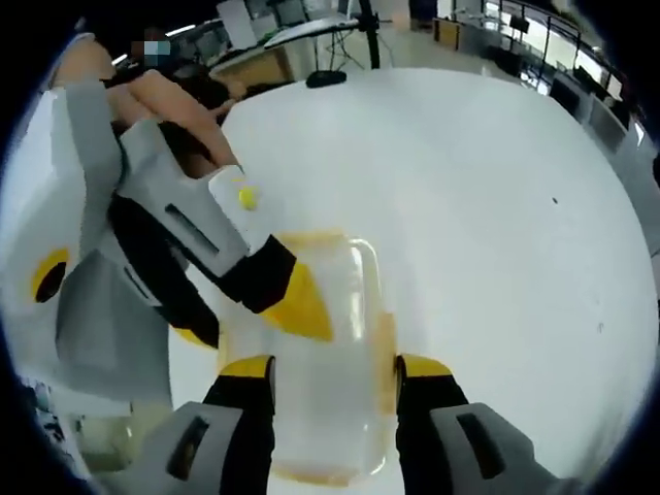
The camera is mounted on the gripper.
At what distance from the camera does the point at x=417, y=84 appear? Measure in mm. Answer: 365
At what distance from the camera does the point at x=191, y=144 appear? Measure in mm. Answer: 62
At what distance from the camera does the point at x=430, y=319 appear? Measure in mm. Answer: 183
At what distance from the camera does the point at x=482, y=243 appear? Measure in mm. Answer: 200
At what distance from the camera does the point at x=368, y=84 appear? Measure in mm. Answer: 384
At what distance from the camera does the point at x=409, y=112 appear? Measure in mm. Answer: 312
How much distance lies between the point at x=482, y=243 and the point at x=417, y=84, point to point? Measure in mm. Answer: 418
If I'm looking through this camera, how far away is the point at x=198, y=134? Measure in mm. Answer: 63
